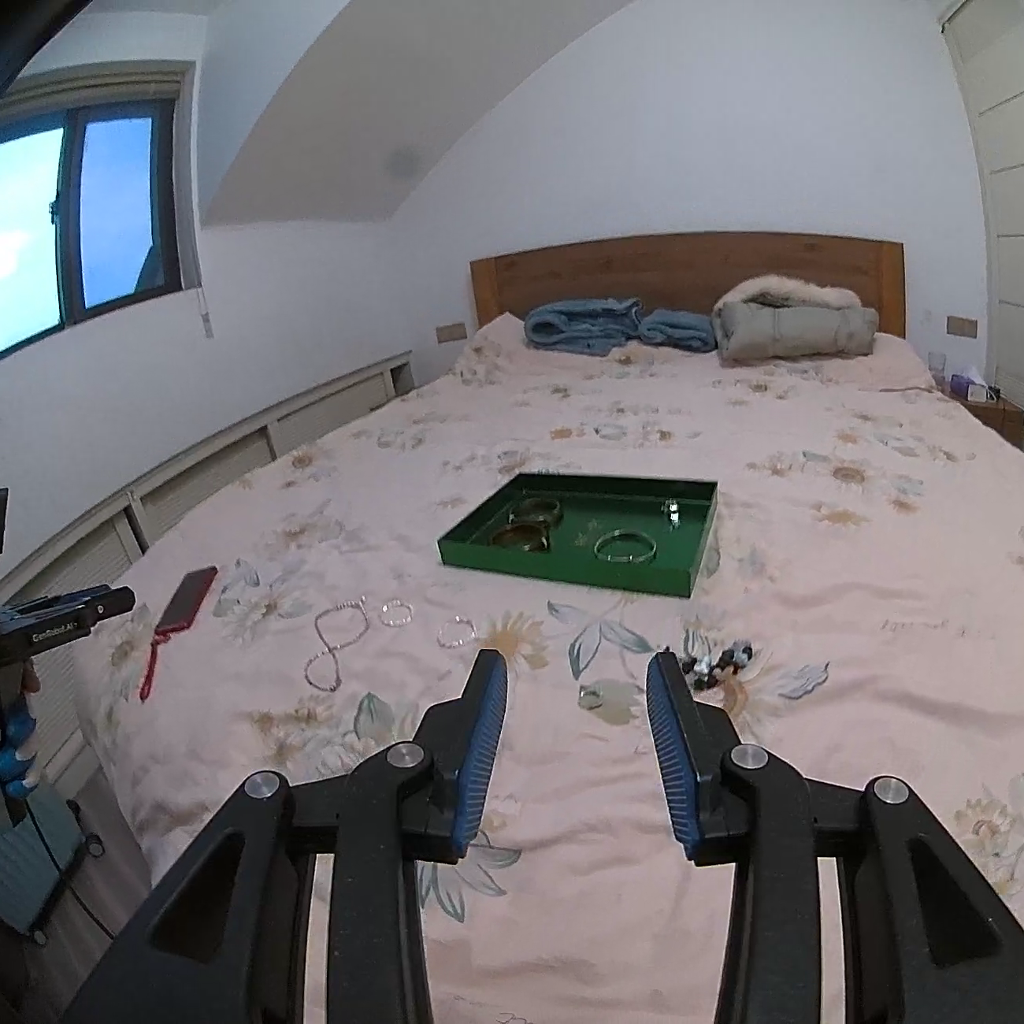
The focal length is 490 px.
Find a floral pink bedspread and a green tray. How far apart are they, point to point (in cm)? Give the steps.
Floral pink bedspread: at (944, 624), depth ≈ 36.3 cm
Green tray: at (598, 506), depth ≈ 66.9 cm
Gap across the image ≈ 34.5 cm
Depth gap = 66.9 - 36.3 = 30.6 cm
Distance = sqrt(gap across the image^2 + depth gap^2) = sqrt(34.5^2 + 30.6^2) = 46.1 cm
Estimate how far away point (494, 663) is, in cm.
11.2
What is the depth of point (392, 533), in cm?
67.2
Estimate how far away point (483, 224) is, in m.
1.864
